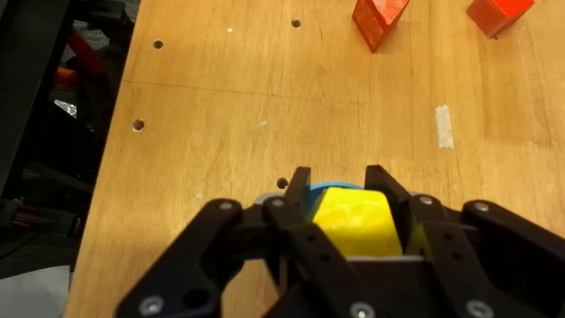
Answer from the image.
The surface at (145, 111) is farther from the camera than the surface at (298, 232) by 18.5 cm.
The surface at (492, 155) is farther from the camera than the block at (357, 225) by 16.0 cm.
The surface at (452, 57) lies at roughly 31.7 cm from the camera.
Looking through the camera, the surface at (189, 135) is about 28.0 cm away.
The block at (357, 225) lies at a distance from the surface at (227, 94) of about 20.1 cm.
